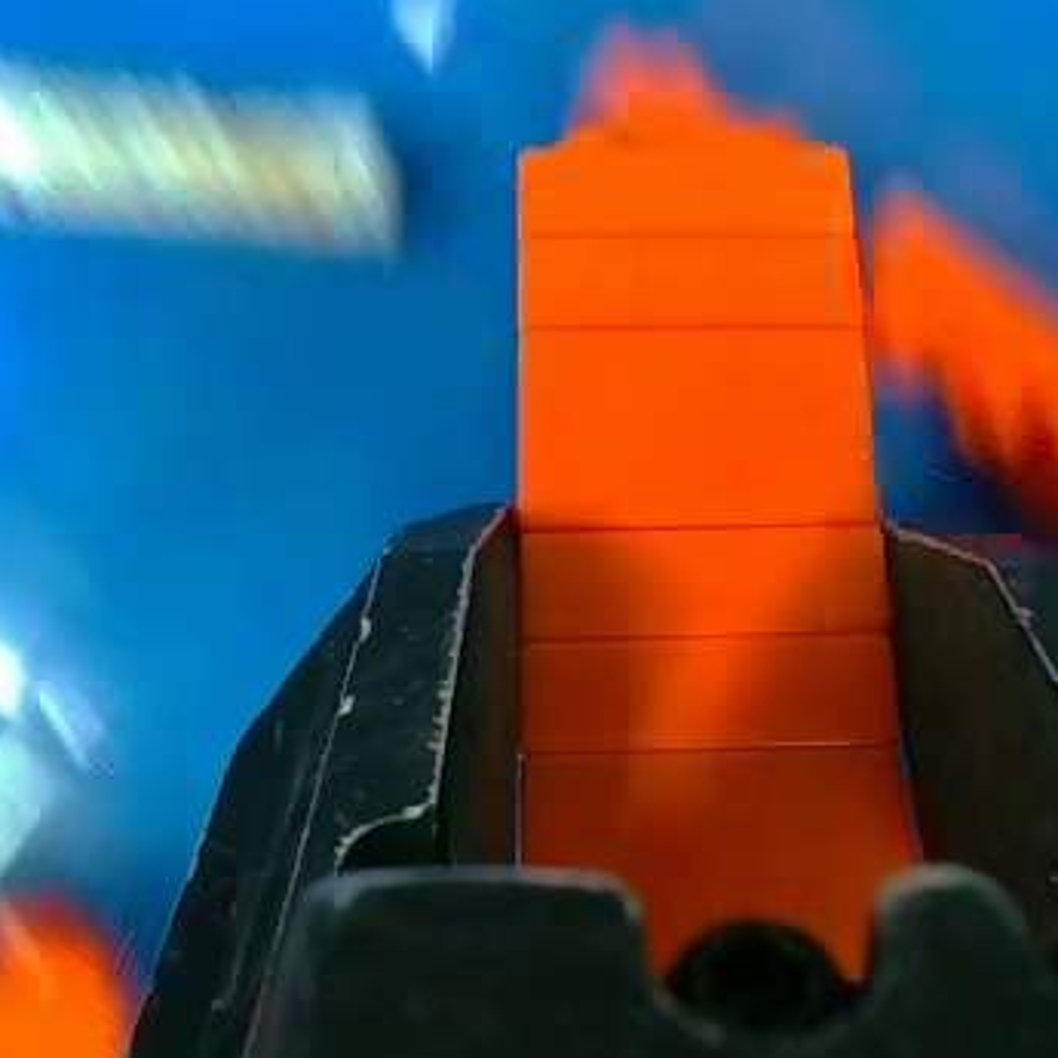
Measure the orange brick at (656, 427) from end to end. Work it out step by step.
True span ≈ 3.1 cm
Opposite edges: (522, 427), (869, 427)
Span in the image = 869 - 522 = 347 px
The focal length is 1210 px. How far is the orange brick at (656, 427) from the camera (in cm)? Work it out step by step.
Distance from the camera = focal length * true span / span in the image = 1210 * 3.1 / 347 = 10.8 cm
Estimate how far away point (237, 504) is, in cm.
13.3
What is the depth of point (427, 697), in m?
0.068
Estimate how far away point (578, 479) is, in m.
0.105
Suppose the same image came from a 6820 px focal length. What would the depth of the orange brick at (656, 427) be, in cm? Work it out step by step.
Distance from the camera = focal length * true span / span in the image = 6820 * 3.1 / 347 = 60.9 cm
